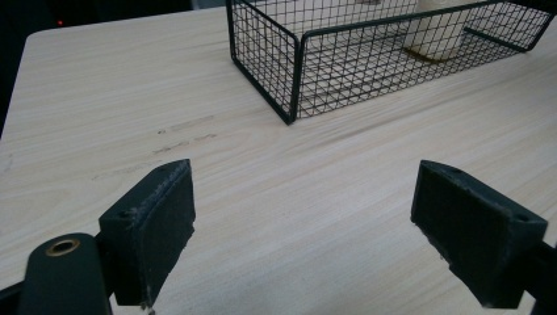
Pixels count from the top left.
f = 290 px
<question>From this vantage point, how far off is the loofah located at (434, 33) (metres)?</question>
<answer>approximately 0.330 m</answer>
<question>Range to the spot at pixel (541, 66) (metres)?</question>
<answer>approximately 0.351 m</answer>
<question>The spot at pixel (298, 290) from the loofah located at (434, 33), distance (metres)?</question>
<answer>approximately 0.327 m</answer>
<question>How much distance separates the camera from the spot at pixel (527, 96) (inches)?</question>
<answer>approximately 11.8 in</answer>
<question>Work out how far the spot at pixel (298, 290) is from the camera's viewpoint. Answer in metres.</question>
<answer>approximately 0.158 m</answer>
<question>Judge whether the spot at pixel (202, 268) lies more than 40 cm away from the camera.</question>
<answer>no</answer>
